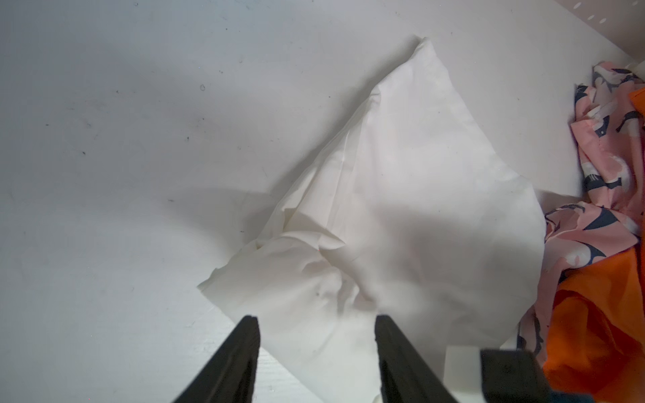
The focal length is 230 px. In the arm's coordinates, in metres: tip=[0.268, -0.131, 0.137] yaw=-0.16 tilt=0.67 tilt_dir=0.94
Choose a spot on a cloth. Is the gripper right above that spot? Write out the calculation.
Cloth: at (404, 230)
Going straight down, the gripper lands at: (273, 271)
Error right in the picture ≈ 0.148 m
Error up in the picture ≈ 0.034 m
Picture right, in the arm's axes = (cos(yaw), sin(yaw)) = (cos(-0.16), sin(-0.16)) = (0.987, -0.159)
Picture up, in the arm's axes = (-sin(yaw), cos(yaw)) = (0.159, 0.987)
Move = error right · picture right + error up · picture up = 0.148 · (0.987, -0.159) + 0.034 · (0.159, 0.987) = (0.151, 0.010) m
Target = tip + move = (0.268, -0.131) + (0.151, 0.010) = (0.419, -0.121) m
Length of the move = √(0.151² + 0.010²) = 0.151 m
Lined up (within 0.02 m)? 0.151 ≥ 0.02, so no
